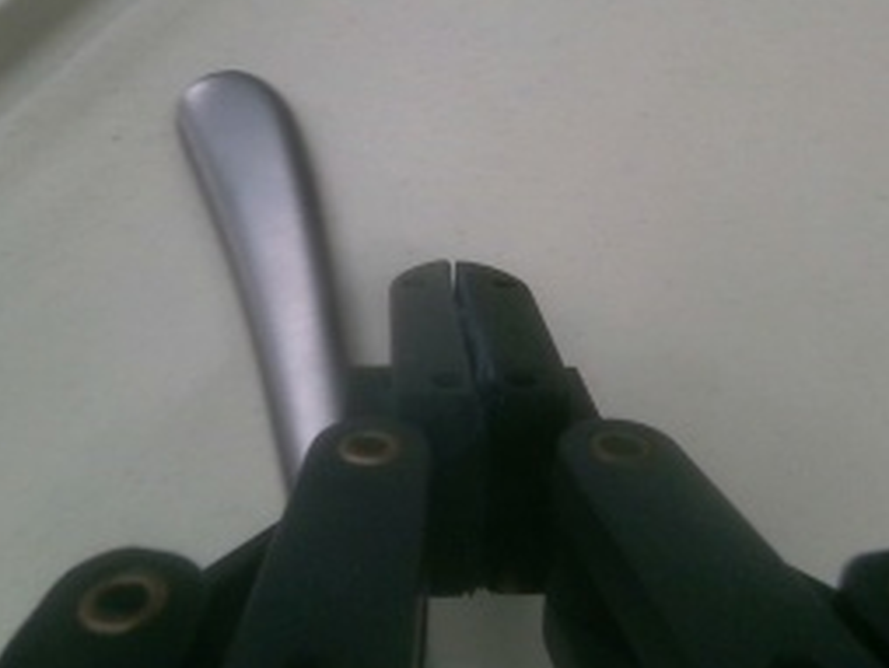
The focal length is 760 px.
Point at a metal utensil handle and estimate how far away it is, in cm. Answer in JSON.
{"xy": [239, 138], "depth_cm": 12.5}
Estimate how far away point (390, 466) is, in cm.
6.7
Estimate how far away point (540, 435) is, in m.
0.076
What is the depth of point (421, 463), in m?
0.067
